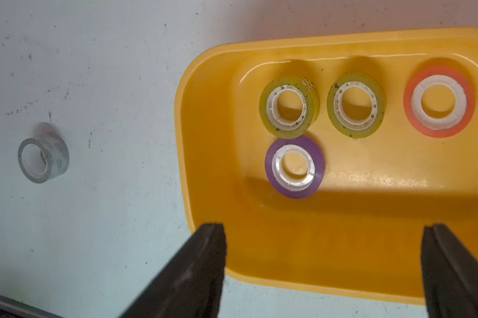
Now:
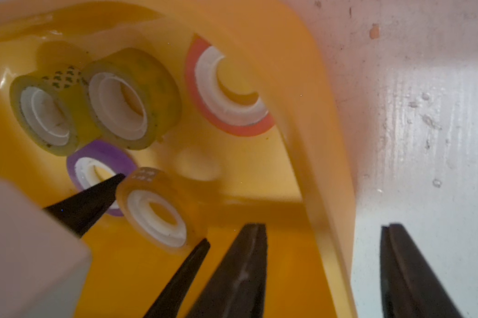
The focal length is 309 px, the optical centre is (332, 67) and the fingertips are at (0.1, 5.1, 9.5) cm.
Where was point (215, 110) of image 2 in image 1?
[418, 117]
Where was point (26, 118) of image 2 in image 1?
[266, 108]
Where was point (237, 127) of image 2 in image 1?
[431, 130]
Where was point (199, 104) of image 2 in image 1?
[409, 112]
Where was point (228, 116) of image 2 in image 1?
[425, 122]
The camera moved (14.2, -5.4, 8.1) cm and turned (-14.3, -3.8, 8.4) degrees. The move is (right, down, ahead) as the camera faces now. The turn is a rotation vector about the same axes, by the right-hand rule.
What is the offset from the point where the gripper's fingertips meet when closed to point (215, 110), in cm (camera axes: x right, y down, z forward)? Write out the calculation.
Match in image 1: (418, 117)
Lens distortion: small
Corrected for the turn = (418, 117) rotated by (14.3, 3.8, -8.4) degrees = (441, 25)
Shift in x = 441 − 215 = 226 px
Pixels from centre = 441 − 332 = 109 px
Depth = (focal length × move right − pixels from centre × move ahead) / shift = (309 × 14.2 − 109 × 8.1) / 226 = (4387.8 − 882.9) / 226 = 3504.9 / 226 = 15.5 cm
Right of the camera ≈ -5.9 cm
Down from the camera ≈ 2.0 cm
Offset = (right, down, depth) − fingertips = (-5.9, 2.0, 15.5) − (0.1, 5.1, 9.5) = (-6.0, -3.1, 6.0) cm
Between the fingers? no
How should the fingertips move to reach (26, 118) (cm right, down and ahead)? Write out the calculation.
Match in image 1: (266, 108)
Lens distortion: small
Corrected for the turn = (266, 108) rotated by (14.3, 3.8, -8.4) degrees = (288, 38)
Shift in x = 288 − 26 = 262 px
Pixels from centre = 288 − 332 = -44 px
Depth = (focal length × move right − pixels from centre × move ahead) / shift = (309 × 14.2 − (-44) × 8.1) / 262 = (4387.8 − (-356.4)) / 262 = 4744.2 / 262 = 18.1 cm
Right of the camera ≈ -18.0 cm
Down from the camera ≈ 2.8 cm
Offset = (right, down, depth) − fingertips = (-18.0, 2.8, 18.1) − (0.1, 5.1, 9.5) = (-18.1, -2.3, 8.6) cm
Between the fingers? no
